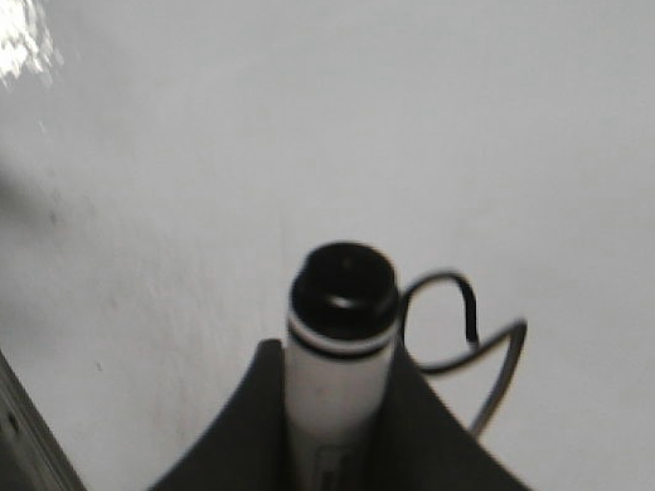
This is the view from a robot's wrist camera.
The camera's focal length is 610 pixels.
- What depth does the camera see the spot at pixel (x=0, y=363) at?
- 28.9 cm
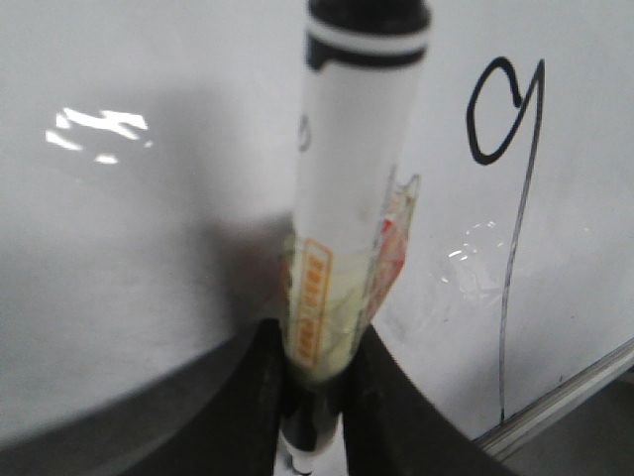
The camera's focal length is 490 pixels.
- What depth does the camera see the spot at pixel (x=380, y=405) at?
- 7.9 cm
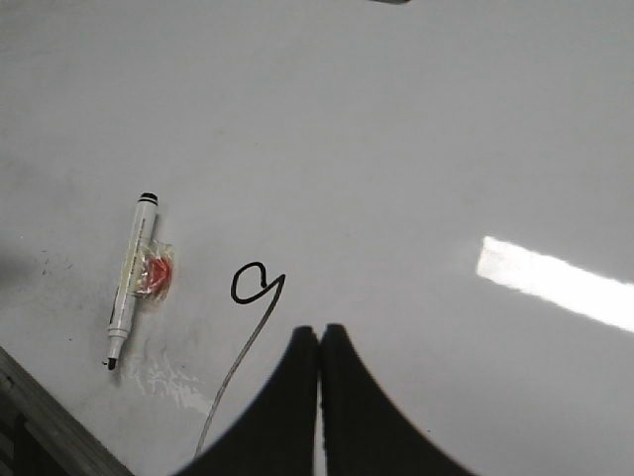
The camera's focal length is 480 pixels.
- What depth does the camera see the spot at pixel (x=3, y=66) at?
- 63.6 cm
